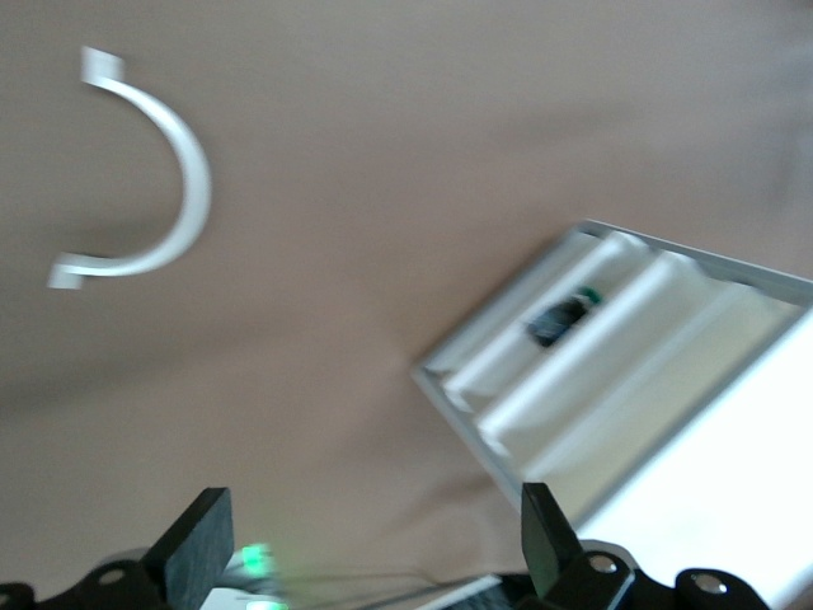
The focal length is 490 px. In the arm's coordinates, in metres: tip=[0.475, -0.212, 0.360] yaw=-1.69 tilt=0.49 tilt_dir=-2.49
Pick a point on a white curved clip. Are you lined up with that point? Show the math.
White curved clip: at (103, 69)
Spot straight below the gripper: (266, 228)
Gap right in the image ≈ -0.108 m
Gap up in the image ≈ 0.143 m
Image right, in the arm's axes = (cos(yaw), sin(yaw)) = (cos(-1.69), sin(-1.69)) = (-0.119, -0.993)
Image up, in the arm's axes = (-sin(yaw), cos(yaw)) = (0.993, -0.119)
Move = gap right × image right + gap up × image up = -0.108 × (-0.119, -0.993) + 0.143 × (0.993, -0.119) = (0.155, 0.090) m
Goal = tip + move = (0.475, -0.212) + (0.155, 0.090) = (0.630, -0.122) m
Distance to move = √(0.155² + 0.090²) = 0.179 m
Lined up (within 0.02 m)? 0.179 ≥ 0.02, so no
